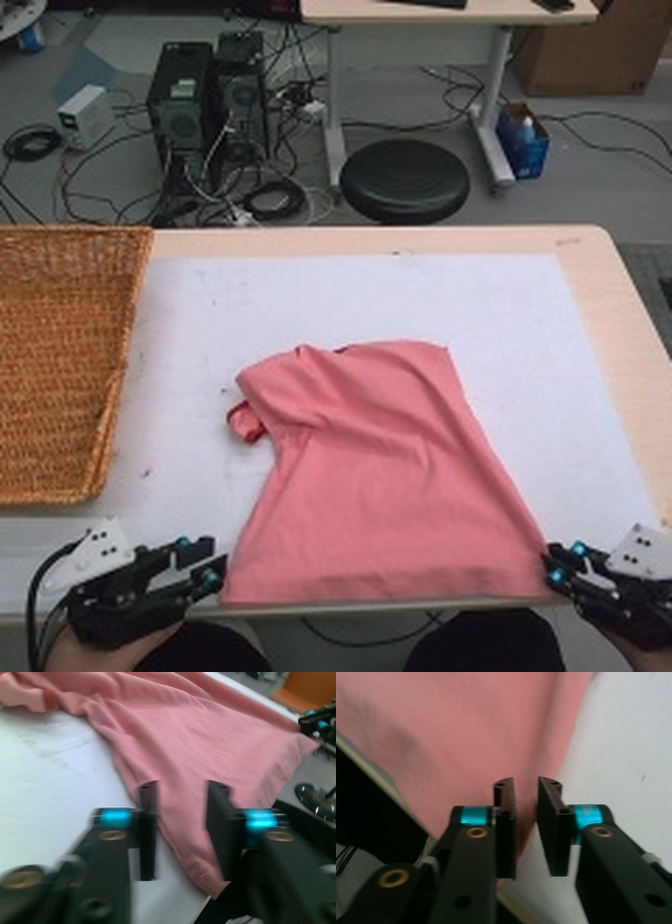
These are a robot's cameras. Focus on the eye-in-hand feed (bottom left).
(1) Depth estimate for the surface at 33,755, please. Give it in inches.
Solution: 6.2 in
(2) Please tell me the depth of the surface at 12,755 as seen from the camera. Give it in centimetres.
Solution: 15.0 cm
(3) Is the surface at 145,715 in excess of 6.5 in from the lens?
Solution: yes
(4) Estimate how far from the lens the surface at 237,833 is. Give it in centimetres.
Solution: 7.8 cm
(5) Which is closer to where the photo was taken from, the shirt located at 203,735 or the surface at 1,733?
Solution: the surface at 1,733
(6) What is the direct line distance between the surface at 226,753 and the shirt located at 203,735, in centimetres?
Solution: 3.3 cm
